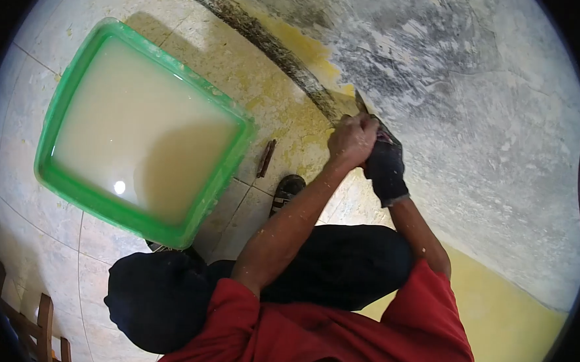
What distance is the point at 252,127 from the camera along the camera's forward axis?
0.357m

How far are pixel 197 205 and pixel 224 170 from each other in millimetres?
97

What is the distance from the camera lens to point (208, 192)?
373 millimetres

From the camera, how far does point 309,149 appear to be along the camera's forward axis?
61.2cm

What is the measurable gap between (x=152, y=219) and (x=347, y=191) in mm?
700

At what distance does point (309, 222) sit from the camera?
30.3 cm

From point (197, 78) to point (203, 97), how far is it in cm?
6.2

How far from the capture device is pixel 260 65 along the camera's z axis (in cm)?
42.9

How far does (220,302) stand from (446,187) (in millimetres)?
601

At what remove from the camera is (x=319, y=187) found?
29.8 cm

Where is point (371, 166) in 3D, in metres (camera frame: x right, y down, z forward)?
(0.140, -0.026, 0.328)

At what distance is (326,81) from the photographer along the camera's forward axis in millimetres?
410

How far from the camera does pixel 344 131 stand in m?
0.328

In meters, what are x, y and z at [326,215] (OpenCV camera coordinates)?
(0.146, 0.135, 0.784)

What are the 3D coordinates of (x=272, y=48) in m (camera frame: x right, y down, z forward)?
(-0.039, -0.301, 0.384)

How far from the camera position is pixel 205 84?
0.278 metres

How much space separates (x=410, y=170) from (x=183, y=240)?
0.640 metres

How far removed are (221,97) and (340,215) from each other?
0.695 meters

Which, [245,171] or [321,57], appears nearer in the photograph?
[321,57]

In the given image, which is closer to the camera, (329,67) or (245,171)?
(329,67)
